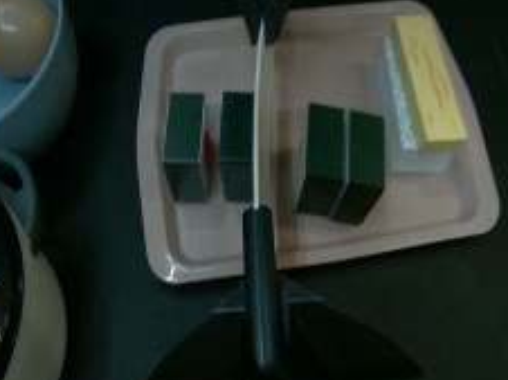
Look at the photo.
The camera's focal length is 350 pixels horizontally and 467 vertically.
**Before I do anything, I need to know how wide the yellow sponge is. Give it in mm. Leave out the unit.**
26

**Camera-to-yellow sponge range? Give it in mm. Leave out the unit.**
209

